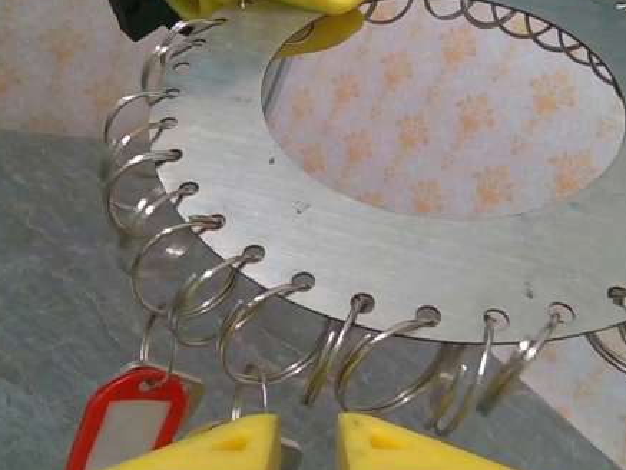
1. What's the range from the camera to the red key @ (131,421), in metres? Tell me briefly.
Looking through the camera, the red key @ (131,421) is about 0.12 m away.
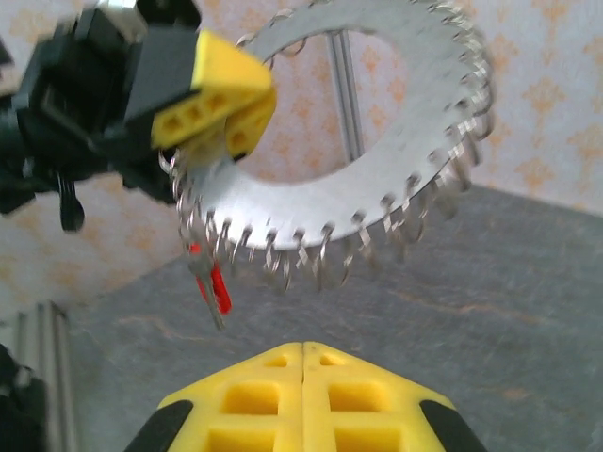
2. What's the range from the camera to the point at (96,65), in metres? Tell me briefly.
Looking through the camera, the point at (96,65) is about 0.18 m away.
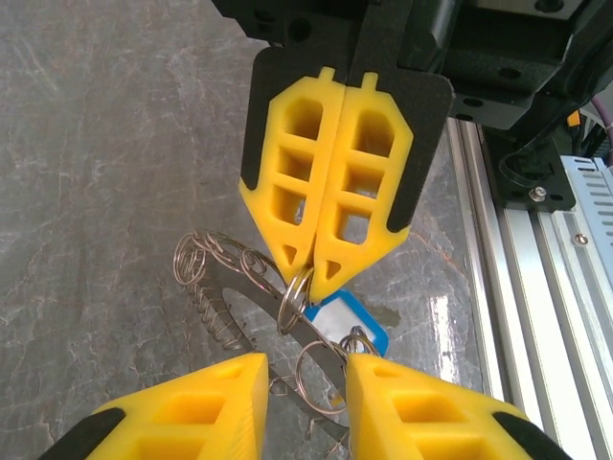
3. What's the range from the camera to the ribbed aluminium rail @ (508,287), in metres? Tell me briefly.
Looking through the camera, the ribbed aluminium rail @ (508,287) is about 0.29 m away.
